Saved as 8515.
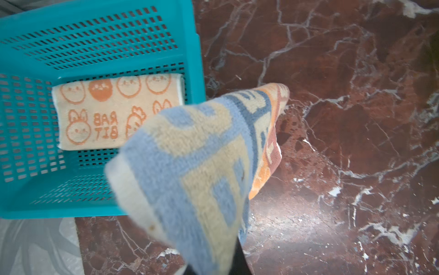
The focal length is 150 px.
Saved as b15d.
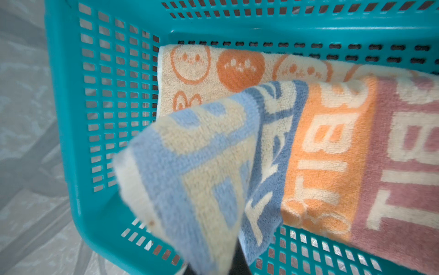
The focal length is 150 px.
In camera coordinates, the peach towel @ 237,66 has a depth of 6.2in.
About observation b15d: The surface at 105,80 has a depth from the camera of 6.2in.
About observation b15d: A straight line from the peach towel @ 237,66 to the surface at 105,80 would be 5.3in long.
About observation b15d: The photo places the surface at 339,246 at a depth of 6.0in.
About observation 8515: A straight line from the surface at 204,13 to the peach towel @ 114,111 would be 9.4in long.
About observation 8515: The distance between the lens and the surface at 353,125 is 10.4in.
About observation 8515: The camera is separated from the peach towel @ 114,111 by 11.5in.
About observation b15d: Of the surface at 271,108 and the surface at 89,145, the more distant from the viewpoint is the surface at 89,145.
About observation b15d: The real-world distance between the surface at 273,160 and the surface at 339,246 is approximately 4.8in.
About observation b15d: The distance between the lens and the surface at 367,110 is 4.5in.
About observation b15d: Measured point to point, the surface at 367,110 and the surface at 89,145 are 9.6in apart.
